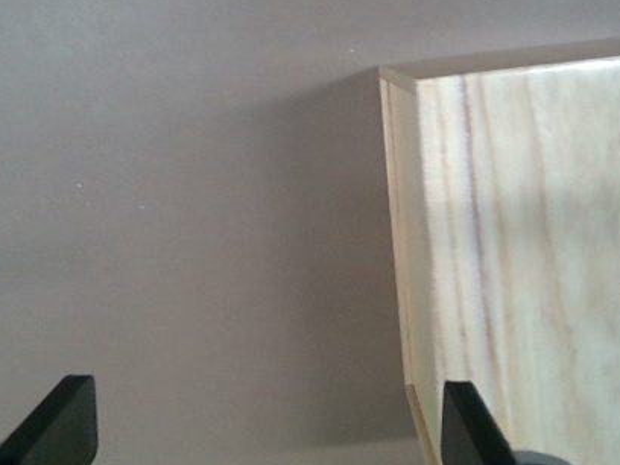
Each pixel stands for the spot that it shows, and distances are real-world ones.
The Euclidean distance from point (591, 243) to point (411, 371) measures 29 centimeters.
The 3D distance between point (365, 123) and point (228, 72) comes to 14 centimeters.
From the lens, point (228, 72) is about 56 centimeters away.
From the look of it, point (411, 371) is 62 centimeters from the camera.
